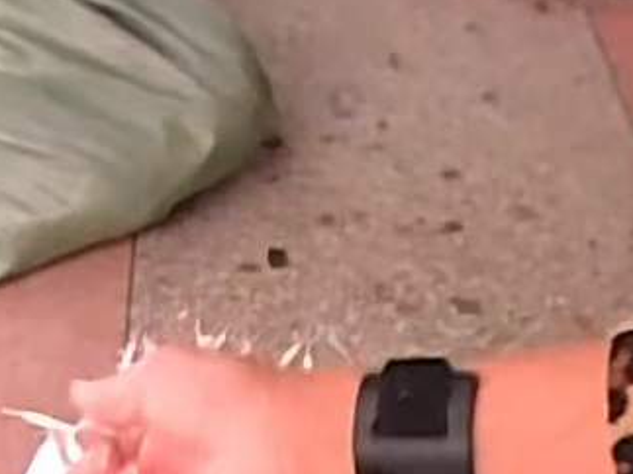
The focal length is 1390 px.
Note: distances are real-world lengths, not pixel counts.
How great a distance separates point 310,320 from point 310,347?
36mm

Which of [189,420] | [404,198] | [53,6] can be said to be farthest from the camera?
[404,198]

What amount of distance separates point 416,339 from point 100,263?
300mm

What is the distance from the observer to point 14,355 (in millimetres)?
1206

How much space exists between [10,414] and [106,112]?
293 millimetres

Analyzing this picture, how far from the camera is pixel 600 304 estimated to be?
4.317ft

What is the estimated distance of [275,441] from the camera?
0.440 meters

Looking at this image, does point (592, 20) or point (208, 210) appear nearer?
point (208, 210)

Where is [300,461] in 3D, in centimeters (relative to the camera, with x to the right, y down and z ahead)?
(-0.5, 7.0, 43.7)

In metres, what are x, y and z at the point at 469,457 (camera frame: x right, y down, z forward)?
(0.044, 0.065, 0.414)

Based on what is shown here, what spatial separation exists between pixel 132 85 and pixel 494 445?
0.912 m

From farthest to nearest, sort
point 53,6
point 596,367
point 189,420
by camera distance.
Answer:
point 53,6 > point 189,420 > point 596,367

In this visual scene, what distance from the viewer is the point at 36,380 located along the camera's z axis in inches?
47.11

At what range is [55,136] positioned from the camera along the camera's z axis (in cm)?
126.3

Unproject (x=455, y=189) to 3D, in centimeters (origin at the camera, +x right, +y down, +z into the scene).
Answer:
(14.3, -5.0, 146.8)

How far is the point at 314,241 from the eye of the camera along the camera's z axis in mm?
1379

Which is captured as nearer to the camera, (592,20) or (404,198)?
(404,198)

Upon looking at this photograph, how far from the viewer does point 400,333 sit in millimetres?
1272

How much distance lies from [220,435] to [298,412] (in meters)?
0.027

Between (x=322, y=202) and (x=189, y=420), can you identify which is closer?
(x=189, y=420)

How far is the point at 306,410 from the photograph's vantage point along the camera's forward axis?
43.9cm

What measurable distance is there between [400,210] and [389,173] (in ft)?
0.226

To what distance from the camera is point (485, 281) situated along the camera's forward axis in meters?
1.314
